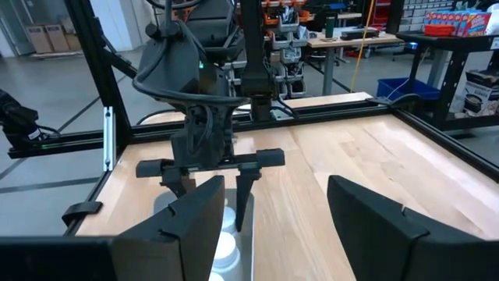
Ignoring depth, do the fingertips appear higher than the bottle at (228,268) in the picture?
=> Yes.
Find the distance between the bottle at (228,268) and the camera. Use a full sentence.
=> Relative to the camera, the bottle at (228,268) sits at a depth of 27.2 cm.
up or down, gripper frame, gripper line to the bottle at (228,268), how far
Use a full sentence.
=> The vertical component of the bottle at (228,268)'s offset from the gripper axis, in the wrist image, is 16.9 cm down.
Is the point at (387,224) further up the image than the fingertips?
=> No.
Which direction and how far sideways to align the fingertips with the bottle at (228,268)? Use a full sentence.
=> Measured sideways from the fingers, the position of the bottle at (228,268) is 3.5 cm to the left.
